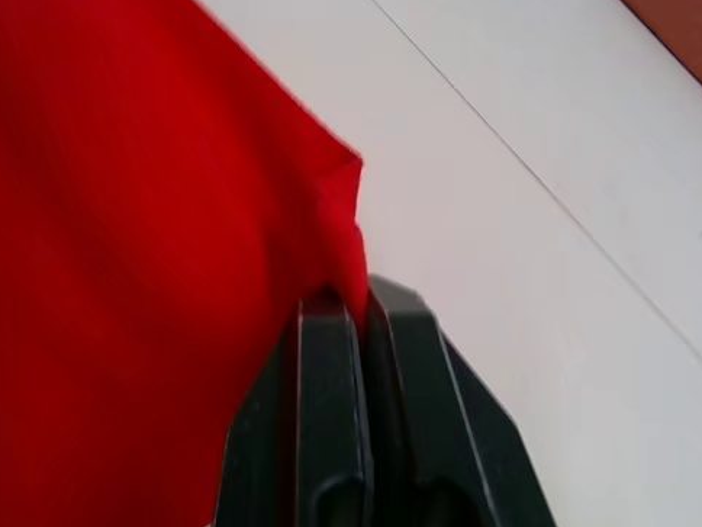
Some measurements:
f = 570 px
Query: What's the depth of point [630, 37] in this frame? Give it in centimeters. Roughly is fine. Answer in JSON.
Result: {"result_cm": 43}
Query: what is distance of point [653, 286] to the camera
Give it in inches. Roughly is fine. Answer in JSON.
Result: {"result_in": 11}
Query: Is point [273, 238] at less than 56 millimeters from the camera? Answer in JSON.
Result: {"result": false}
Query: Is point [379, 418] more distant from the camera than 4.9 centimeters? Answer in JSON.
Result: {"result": true}
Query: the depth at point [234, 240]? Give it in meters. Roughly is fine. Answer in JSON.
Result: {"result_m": 0.10}
